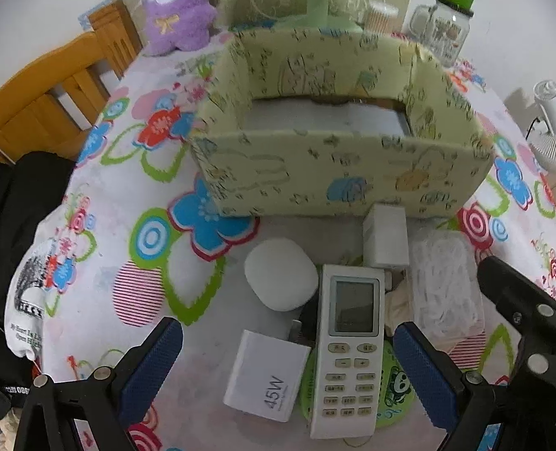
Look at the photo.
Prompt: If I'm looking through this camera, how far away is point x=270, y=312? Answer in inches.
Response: 7.2in

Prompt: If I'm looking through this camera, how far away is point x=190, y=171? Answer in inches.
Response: 9.4in

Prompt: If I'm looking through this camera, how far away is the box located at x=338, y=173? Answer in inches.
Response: 5.8in

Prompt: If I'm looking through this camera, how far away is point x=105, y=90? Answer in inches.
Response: 18.3in

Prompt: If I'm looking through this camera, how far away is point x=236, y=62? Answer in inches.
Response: 7.3in

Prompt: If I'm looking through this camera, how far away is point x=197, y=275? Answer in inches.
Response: 7.7in

